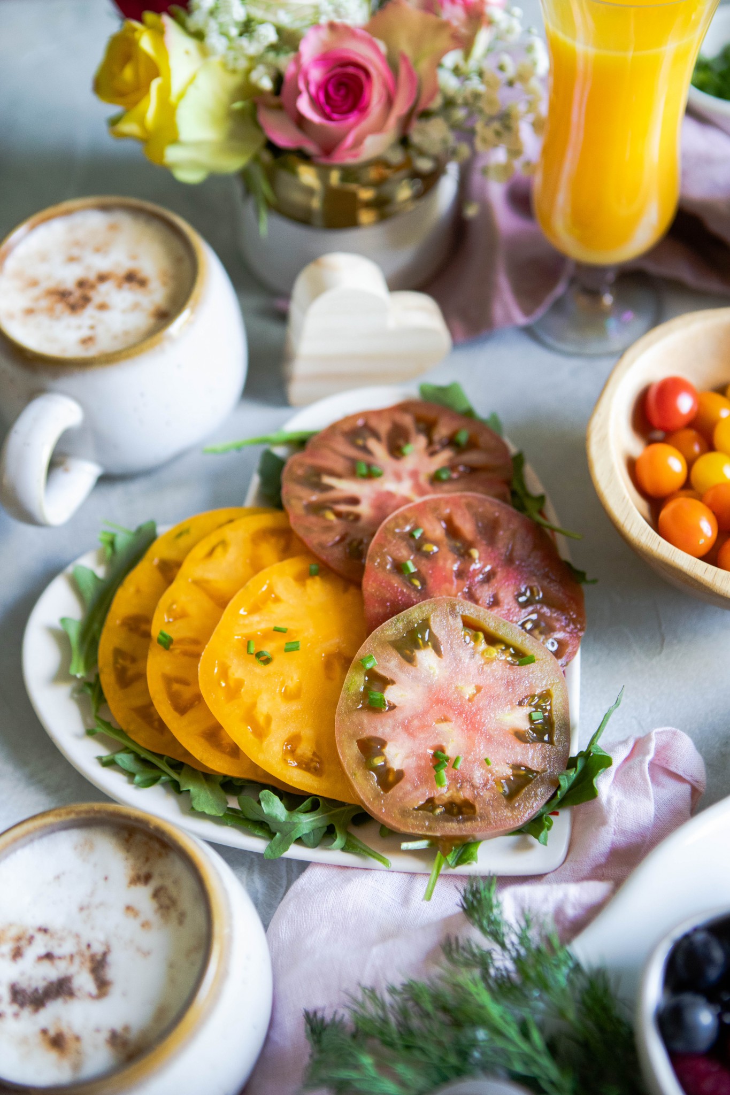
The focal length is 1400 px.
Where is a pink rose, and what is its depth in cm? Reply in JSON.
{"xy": [340, 98], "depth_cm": 56.3}
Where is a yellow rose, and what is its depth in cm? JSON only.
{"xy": [177, 100], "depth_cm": 57.1}
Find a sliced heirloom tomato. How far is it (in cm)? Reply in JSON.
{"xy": [197, 627], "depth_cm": 51.9}
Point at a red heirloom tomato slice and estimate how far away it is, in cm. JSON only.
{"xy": [453, 722], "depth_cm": 48.9}
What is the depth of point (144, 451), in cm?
58.6
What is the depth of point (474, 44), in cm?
59.7
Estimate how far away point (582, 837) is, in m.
0.49
